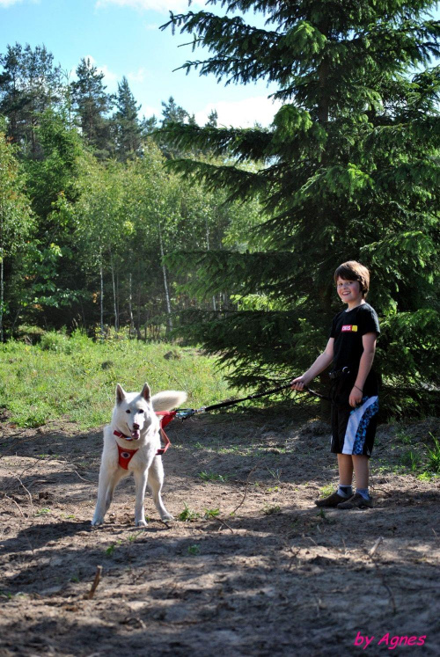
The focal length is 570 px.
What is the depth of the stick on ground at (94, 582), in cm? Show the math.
Edges: (101, 566), (87, 599)
Real size ≈ 19.5 cm
Apparent size = √((101 − 87)² + (599 − 566)²) = 36 px
Depth = focal length × real size / apparent size = 570 × 19.5 / 36 = 308.8 cm
